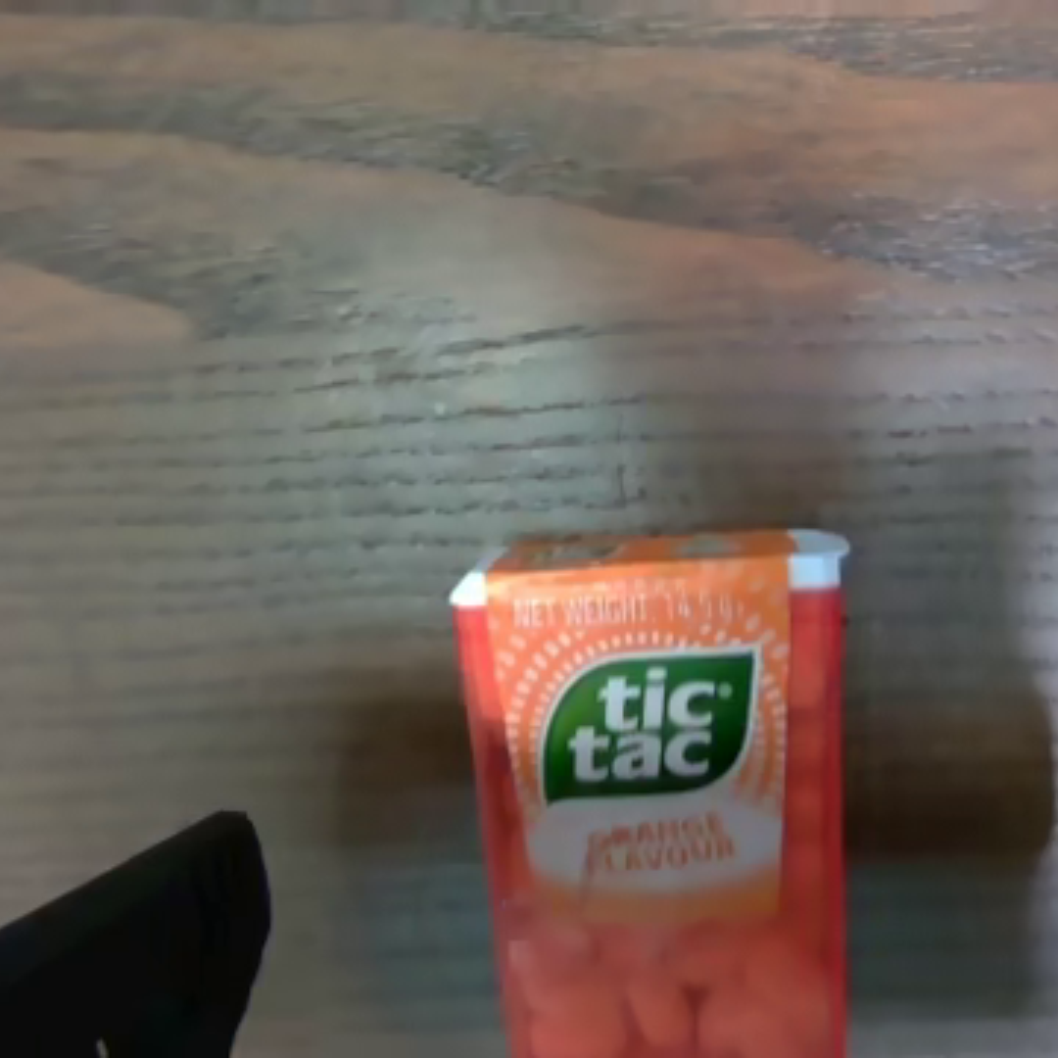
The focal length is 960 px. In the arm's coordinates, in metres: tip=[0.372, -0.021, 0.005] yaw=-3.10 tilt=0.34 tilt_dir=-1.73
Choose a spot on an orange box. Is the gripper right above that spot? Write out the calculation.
Orange box: at (650, 645)
Spot straight below the gripper: (675, 883)
Offset right in the image ≈ -0.002 m
Offset up in the image ≈ 0.025 m
Image right, in the arm's axes = (cos(yaw), sin(yaw)) = (cos(-3.10), sin(-3.10)) = (-0.999, -0.042)
Image up, in the arm's axes = (-sin(yaw), cos(yaw)) = (0.042, -0.999)
Move = offset right · image right + offset up · image up = -0.002 · (-0.999, -0.042) + 0.025 · (0.042, -0.999) = (0.003, -0.025) m
Goal = tip + move = (0.372, -0.021) + (0.003, -0.025) = (0.375, -0.046) m
Distance to move = √(0.003² + (-0.025)²) = 0.025 m
Lined up (within 0.02 m)? 0.025 ≥ 0.02, so no
